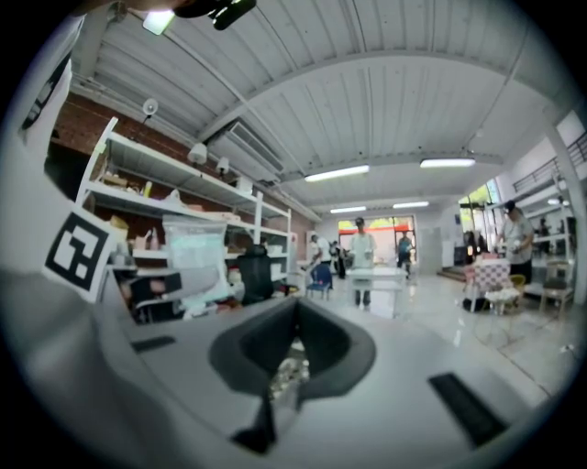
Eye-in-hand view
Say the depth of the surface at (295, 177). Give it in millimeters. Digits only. 3010
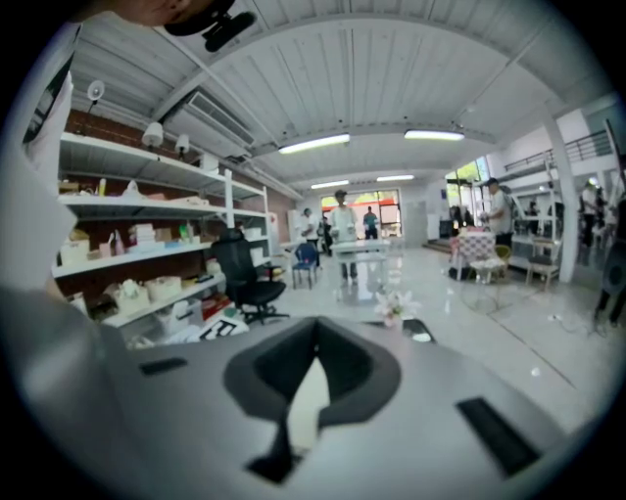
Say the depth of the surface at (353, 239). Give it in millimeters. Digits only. 2418
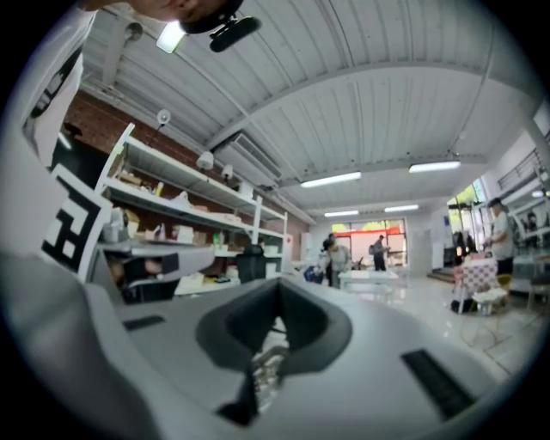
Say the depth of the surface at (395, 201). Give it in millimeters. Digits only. 3273
